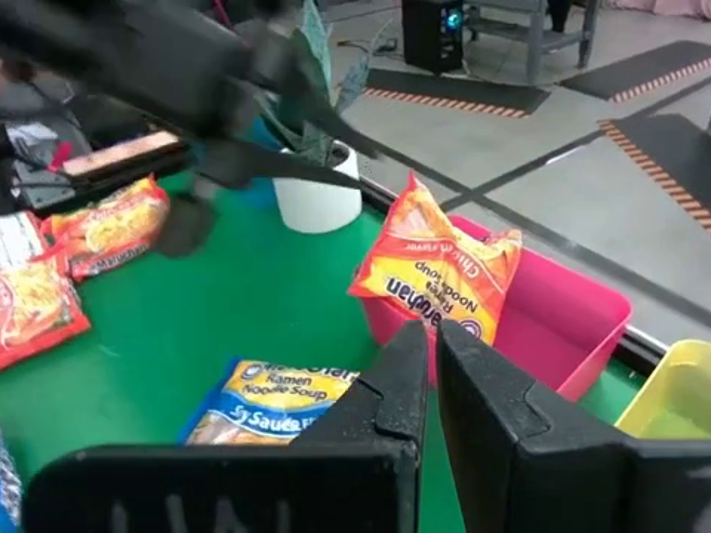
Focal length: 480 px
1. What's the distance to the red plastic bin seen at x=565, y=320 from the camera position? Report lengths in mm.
363mm.
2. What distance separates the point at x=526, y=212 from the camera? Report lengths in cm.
184.0cm.
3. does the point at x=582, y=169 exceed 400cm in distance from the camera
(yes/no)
No.
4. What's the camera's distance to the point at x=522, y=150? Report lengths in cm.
219.8cm.
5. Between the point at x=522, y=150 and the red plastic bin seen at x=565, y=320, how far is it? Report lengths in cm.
202.4cm.
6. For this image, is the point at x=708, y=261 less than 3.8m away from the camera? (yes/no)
Yes.
